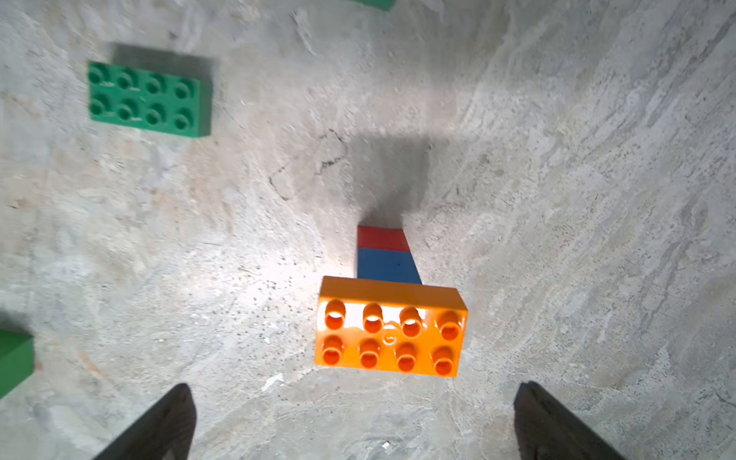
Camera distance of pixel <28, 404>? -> 0.266 m.
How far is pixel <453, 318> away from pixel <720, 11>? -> 0.241 m.
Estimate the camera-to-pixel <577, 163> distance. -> 0.229 m.
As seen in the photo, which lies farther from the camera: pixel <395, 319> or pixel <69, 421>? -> Pixel <69, 421>.
